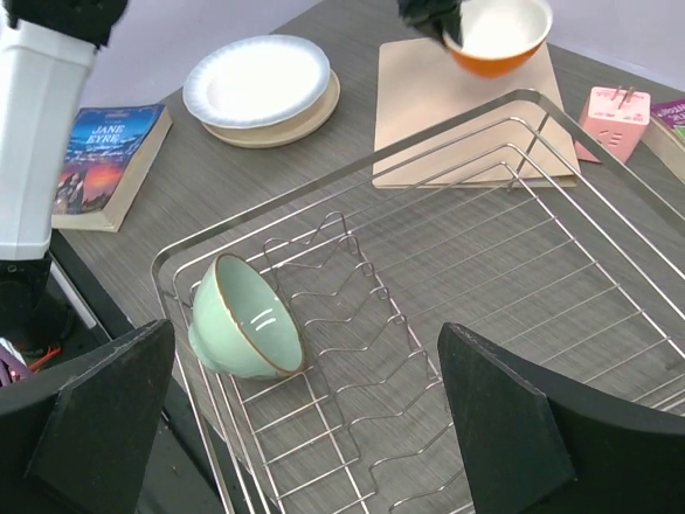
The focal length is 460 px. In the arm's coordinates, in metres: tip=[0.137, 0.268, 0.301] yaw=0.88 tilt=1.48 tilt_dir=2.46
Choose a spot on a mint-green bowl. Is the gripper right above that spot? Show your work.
Mint-green bowl: at (244, 335)
Where the gripper would land: (361, 493)
Error right in the picture ≈ -0.071 m
Error up in the picture ≈ 0.087 m
Picture right, in the arm's axes = (cos(yaw), sin(yaw)) = (cos(0.88), sin(0.88)) = (0.637, 0.771)
Picture up, in the arm's axes = (-sin(yaw), cos(yaw)) = (-0.771, 0.637)
Move = error right · picture right + error up · picture up = -0.071 · (0.637, 0.771) + 0.087 · (-0.771, 0.637) = (-0.112, 0.001) m
New position = tip + move = (0.137, 0.268) + (-0.112, 0.001) = (0.025, 0.269) m
Length of the move = √((-0.112)² + 0.001²) = 0.112 m
Lined up (within 0.02 m)? 0.112 ≥ 0.02, so no
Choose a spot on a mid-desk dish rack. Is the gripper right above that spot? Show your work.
Mid-desk dish rack: at (346, 446)
Where the gripper would land: (361, 493)
Error right in the picture ≈ -0.010 m
Error up in the picture ≈ 0.039 m
Picture right, in the arm's axes = (cos(yaw), sin(yaw)) = (cos(0.88), sin(0.88)) = (0.637, 0.771)
Picture up, in the arm's axes = (-sin(yaw), cos(yaw)) = (-0.771, 0.637)
Move = error right · picture right + error up · picture up = -0.010 · (0.637, 0.771) + 0.039 · (-0.771, 0.637) = (-0.036, 0.017) m
New position = tip + move = (0.137, 0.268) + (-0.036, 0.017) = (0.101, 0.285) m
Length of the move = √((-0.036)² + 0.017²) = 0.040 m
Lined up (within 0.02 m)? 0.040 ≥ 0.02, so no
